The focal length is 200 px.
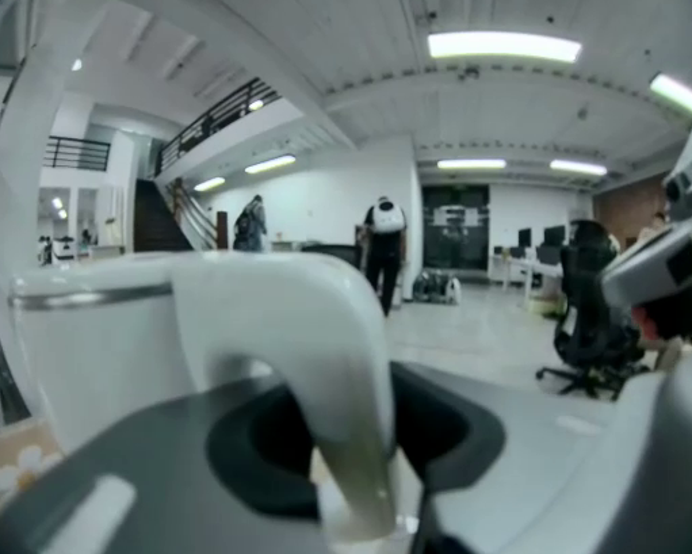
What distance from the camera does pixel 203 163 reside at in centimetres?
323.6

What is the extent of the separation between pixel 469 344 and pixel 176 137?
734.5 centimetres

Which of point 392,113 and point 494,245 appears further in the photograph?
point 494,245

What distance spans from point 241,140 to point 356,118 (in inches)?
72.51

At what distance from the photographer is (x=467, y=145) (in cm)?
307.1

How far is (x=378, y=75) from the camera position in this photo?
5.415 feet

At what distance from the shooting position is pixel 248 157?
12.245 ft

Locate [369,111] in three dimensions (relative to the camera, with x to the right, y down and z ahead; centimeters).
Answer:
(32.1, -235.8, 239.2)

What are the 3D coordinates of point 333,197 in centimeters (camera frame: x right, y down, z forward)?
(-22.5, -145.1, 353.2)

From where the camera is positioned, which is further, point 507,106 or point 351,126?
point 351,126

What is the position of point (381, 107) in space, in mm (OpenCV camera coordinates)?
(479, -2332, 2271)

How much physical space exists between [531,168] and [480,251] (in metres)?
2.456

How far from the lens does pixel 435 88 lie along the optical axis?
1.564 metres

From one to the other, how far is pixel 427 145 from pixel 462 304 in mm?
3019

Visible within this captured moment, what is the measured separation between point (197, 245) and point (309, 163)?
9.183 feet

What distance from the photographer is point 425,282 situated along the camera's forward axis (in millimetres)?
3353

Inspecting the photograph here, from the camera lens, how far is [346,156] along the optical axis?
3.334m

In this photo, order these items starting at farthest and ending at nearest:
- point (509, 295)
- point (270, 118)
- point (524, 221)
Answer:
point (524, 221)
point (509, 295)
point (270, 118)

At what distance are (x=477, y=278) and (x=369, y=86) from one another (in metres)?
5.150

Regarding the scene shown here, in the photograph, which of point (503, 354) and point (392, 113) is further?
point (392, 113)

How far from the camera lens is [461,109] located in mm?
2072

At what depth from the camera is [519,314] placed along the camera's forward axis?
2.502 metres

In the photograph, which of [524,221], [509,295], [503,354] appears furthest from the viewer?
[524,221]
